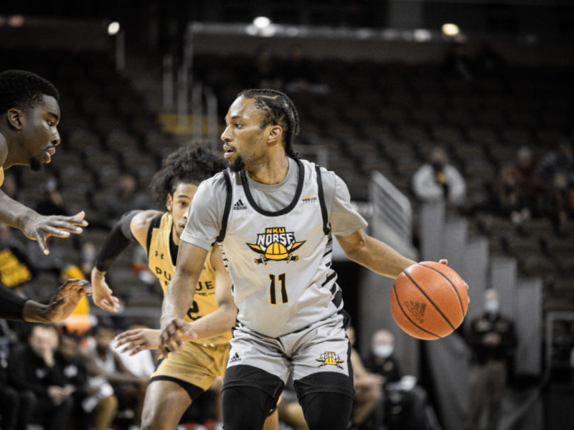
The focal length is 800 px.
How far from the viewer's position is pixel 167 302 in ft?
12.2

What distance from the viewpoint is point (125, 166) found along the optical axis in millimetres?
13104

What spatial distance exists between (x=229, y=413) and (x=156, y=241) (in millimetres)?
1366

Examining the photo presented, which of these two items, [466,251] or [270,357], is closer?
[270,357]

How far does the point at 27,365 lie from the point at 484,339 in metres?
5.73

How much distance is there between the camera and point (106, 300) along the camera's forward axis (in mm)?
4949

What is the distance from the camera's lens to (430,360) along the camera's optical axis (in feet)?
39.6

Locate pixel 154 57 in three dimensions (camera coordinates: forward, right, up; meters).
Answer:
(17.20, -2.84, 3.38)

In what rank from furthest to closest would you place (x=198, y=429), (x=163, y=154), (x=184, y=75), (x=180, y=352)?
(x=184, y=75), (x=163, y=154), (x=198, y=429), (x=180, y=352)

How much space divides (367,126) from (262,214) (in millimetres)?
12108

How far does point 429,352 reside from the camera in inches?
477

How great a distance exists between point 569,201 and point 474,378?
15.0ft

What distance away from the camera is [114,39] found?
17.4 meters

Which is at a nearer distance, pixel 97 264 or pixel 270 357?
pixel 270 357

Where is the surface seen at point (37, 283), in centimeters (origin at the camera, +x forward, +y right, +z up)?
(1036, -323, -89)

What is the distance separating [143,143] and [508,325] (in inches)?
274

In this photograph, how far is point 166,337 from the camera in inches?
137

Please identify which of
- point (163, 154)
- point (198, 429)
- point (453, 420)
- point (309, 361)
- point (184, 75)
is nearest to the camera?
point (309, 361)

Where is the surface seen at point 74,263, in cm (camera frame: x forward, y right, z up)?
(1088, -288, -66)

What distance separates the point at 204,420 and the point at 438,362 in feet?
12.9

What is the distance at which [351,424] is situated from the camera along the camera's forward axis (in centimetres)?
981

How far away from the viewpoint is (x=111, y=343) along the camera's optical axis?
9308mm

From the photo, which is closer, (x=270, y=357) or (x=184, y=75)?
(x=270, y=357)
